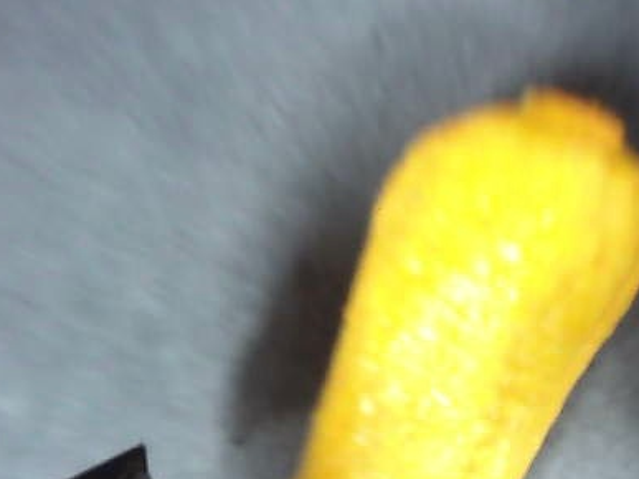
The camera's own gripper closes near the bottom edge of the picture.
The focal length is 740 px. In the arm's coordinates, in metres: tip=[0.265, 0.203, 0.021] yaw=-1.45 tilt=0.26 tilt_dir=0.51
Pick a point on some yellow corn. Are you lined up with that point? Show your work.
Yellow corn: pixel (454, 428)
Where the gripper would land: (417, 468)
Error right in the picture ≈ 0.007 m
Error up in the picture ≈ 0.010 m
Picture right, in the arm's axes = (cos(yaw), sin(yaw)) = (cos(-1.45), sin(-1.45)) = (0.121, -0.993)
Picture up, in the arm's axes = (-sin(yaw), cos(yaw)) = (0.993, 0.121)
Move = error right × picture right + error up × picture up = 0.007 × (0.121, -0.993) + 0.010 × (0.993, 0.121) = (0.011, -0.006) m
New position = tip + move = (0.265, 0.203) + (0.011, -0.006) = (0.276, 0.197) m
Distance to move = √(0.011² + (-0.006)²) = 0.013 m
Lined up (within 0.02 m)? 0.013 < 0.02, so yes
